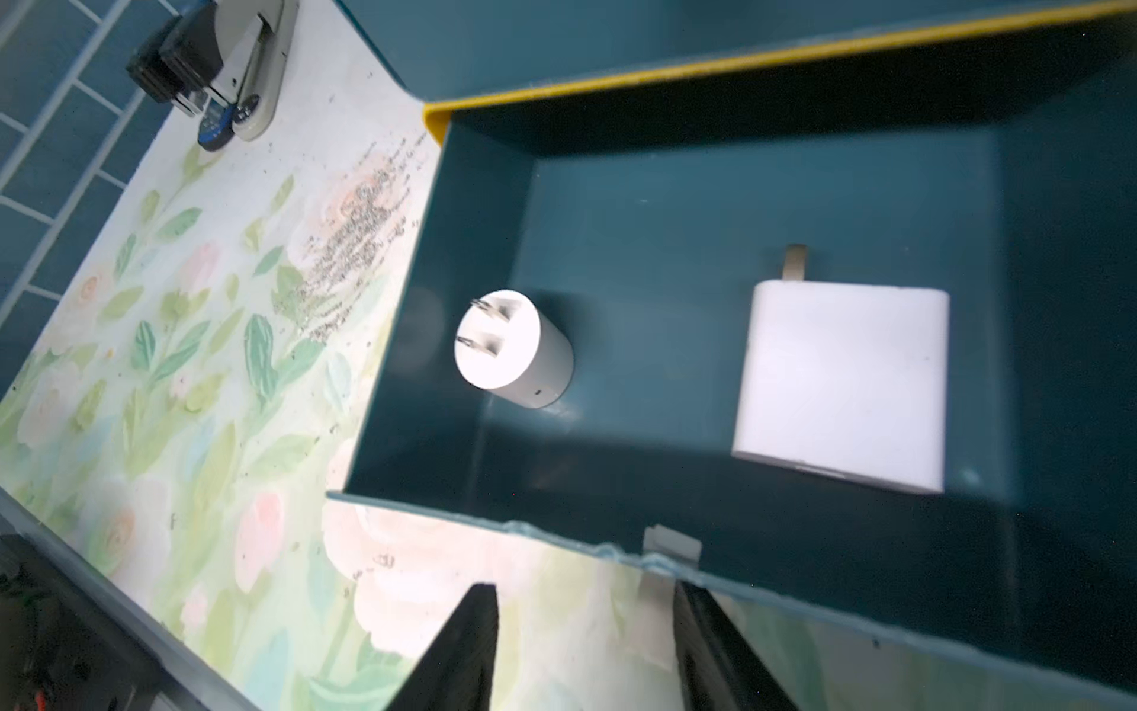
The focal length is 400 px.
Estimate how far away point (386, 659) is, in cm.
16.1
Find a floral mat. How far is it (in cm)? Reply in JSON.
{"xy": [184, 369], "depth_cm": 26.8}
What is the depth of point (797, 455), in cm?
10.3
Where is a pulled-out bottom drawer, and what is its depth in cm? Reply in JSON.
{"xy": [480, 204], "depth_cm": 16.0}
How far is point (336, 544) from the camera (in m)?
0.186
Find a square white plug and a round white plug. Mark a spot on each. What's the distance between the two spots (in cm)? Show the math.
Square white plug: at (840, 381), depth ≈ 10.2 cm
Round white plug: at (513, 350), depth ≈ 13.5 cm
Offset across the image ≈ 8.9 cm
Depth offset = 13.5 − 10.2 = 3.3 cm
Total distance = √(offset across the image² + depth offset²) = √(8.9² + 3.3²) = 9.5 cm
